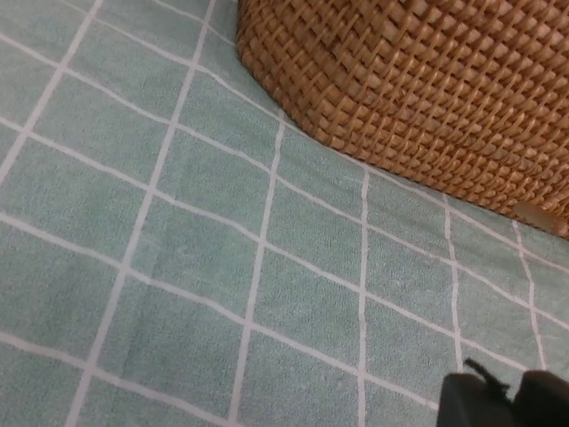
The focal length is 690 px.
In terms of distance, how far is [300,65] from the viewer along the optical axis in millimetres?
317

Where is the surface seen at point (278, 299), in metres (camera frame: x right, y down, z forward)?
(-0.002, 0.031, 0.252)

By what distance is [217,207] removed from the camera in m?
0.264

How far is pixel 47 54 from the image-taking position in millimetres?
266

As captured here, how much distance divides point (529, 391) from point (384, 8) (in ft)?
0.679

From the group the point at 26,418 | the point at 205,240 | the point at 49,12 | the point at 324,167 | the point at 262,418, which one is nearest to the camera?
the point at 26,418

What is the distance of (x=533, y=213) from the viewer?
1.242ft

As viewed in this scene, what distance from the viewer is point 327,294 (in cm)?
26.8

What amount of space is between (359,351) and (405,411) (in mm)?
27

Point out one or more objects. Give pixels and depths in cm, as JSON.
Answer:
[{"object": "basket", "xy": [466, 78], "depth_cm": 30.7}]

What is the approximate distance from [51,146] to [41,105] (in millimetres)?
20

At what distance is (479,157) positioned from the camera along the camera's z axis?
13.46 inches

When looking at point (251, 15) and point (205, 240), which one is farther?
point (251, 15)

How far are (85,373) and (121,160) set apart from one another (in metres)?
0.088

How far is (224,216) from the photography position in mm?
264

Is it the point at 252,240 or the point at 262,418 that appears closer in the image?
the point at 262,418

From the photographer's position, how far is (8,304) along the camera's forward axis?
193 mm

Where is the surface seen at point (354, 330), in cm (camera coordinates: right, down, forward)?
(2.6, 4.4, 26.4)
